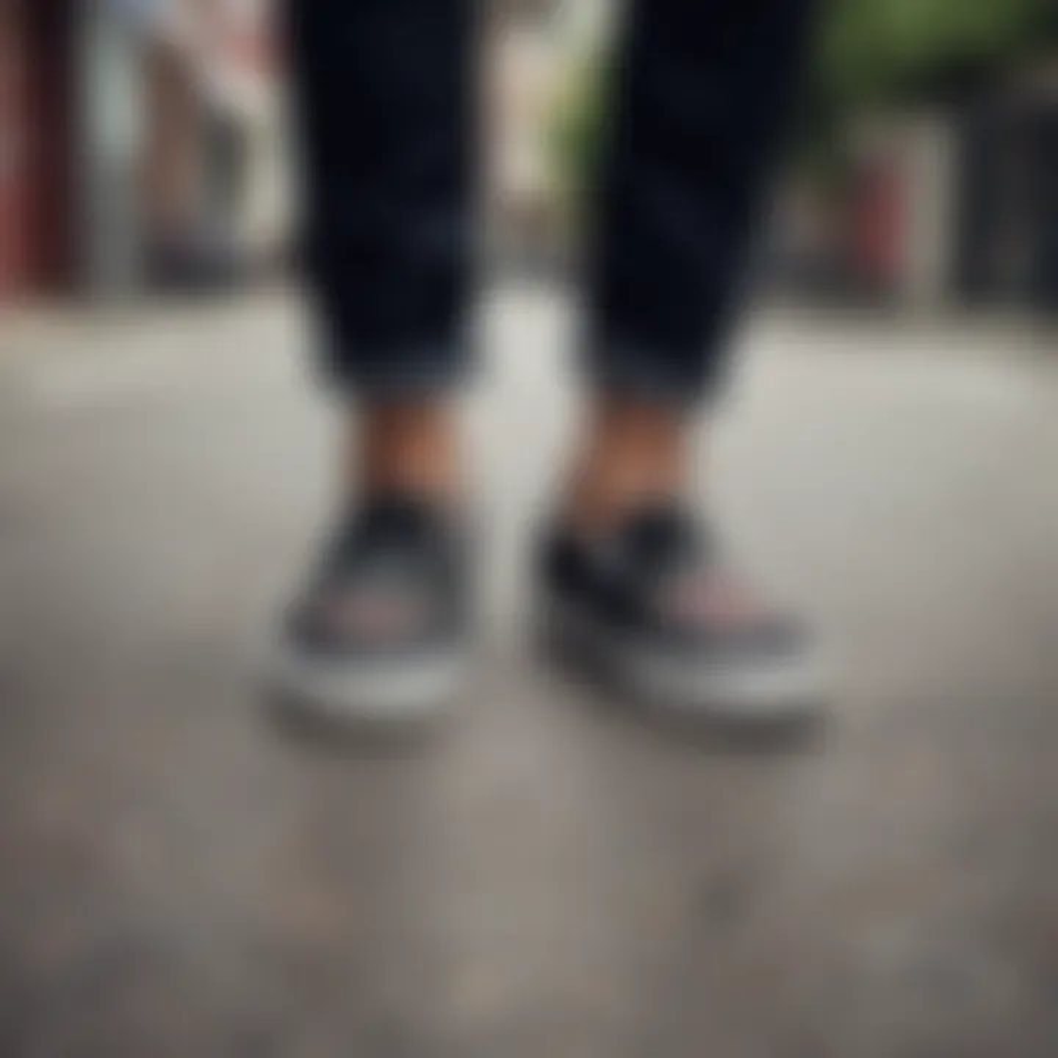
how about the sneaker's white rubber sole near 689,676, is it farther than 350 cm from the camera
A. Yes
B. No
B
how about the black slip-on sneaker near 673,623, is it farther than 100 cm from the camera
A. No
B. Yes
B
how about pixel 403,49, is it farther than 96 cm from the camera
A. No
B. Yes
B
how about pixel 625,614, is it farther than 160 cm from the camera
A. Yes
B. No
A
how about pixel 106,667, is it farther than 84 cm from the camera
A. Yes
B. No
A
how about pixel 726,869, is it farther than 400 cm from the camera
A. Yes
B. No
B
